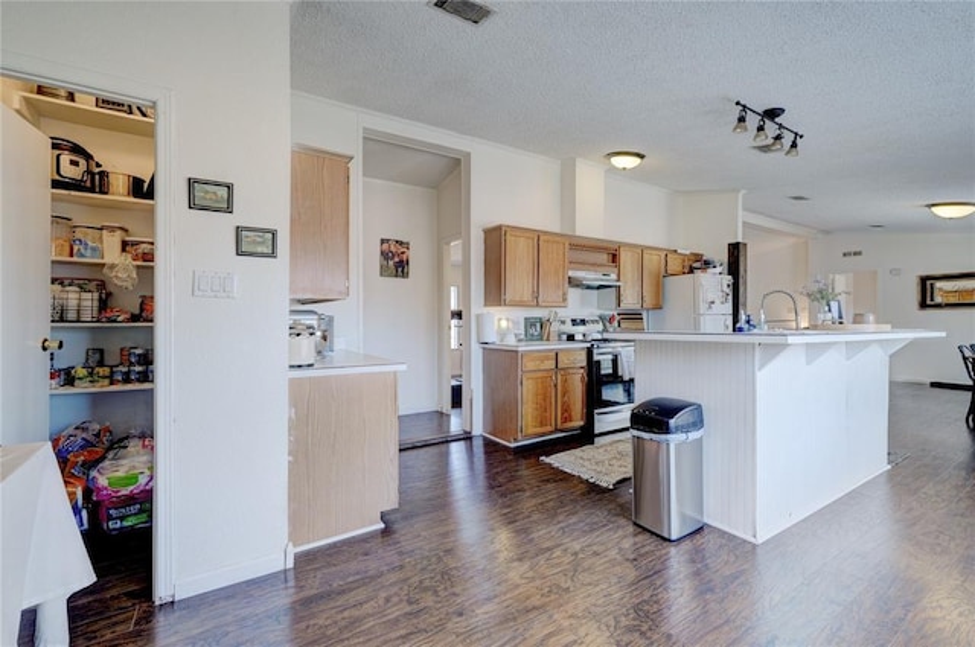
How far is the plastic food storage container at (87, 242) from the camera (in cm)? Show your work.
Edge pixels: (87, 225), (87, 259)
True size ≈ 20.2 cm
Size in pixels = 259 - 225 = 34 px
Focal length ≈ 470 px
Distance from the camera = focal length × true size / size in pixels = 470 × 20.2 / 34 = 279.2 cm
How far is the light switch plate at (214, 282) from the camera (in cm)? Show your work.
Edge pixels: (192, 283), (236, 286)
True size ≈ 19.4 cm
Size in pixels = √((236 - 192)² + (286 - 283)²) = 44 px
Distance from the camera = focal length × true size / size in pixels = 470 × 19.4 / 44 = 207.2 cm
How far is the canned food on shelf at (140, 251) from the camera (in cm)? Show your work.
Edge pixels: (122, 249), (154, 249)
True size ≈ 20.8 cm
Size in pixels = 154 - 122 = 32 px
Distance from the camera = focal length × true size / size in pixels = 470 × 20.8 / 32 = 305.5 cm
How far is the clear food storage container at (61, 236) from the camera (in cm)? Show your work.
Edge pixels: (61, 215), (60, 257)
True size ≈ 25.1 cm
Size in pixels = √((61 - 60)² + (257 - 215)²) = 42 px
Distance from the camera = focal length × true size / size in pixels = 470 × 25.1 / 42 = 280.9 cm
